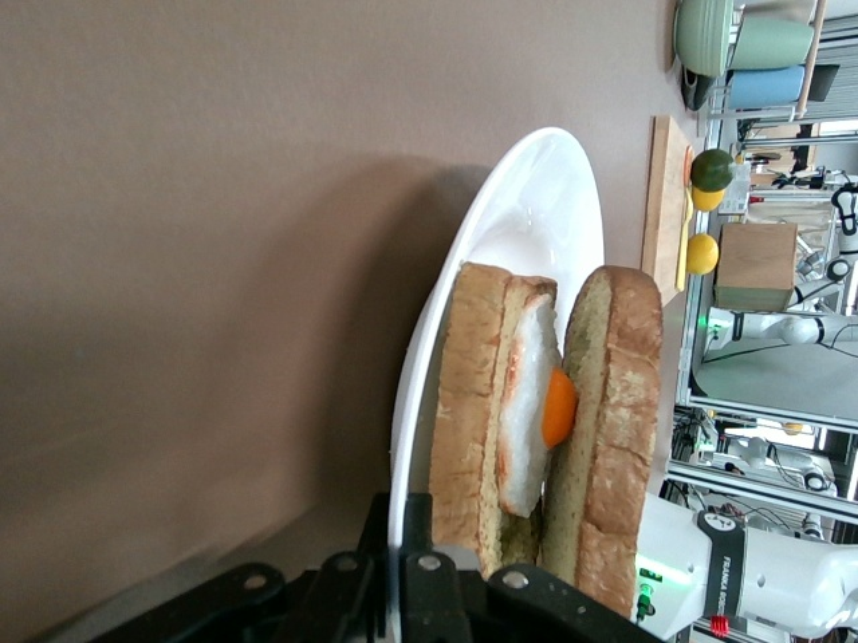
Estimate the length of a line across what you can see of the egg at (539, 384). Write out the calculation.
Real size ≈ 8.6 cm
Edge pixels: (526, 517), (549, 298)
Apparent size = √((549 - 526)² + (517 - 298)²) = 220 px
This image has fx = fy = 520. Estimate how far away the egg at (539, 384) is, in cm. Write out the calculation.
Depth = focal length · real size / apparent size = 520 · 8.6 / 220 = 20.3 cm
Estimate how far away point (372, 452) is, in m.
0.173
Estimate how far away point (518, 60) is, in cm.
23.8
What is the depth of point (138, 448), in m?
0.103
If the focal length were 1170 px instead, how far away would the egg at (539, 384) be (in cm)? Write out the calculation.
Depth = focal length · real size / apparent size = 1170 · 8.6 / 220 = 45.7 cm
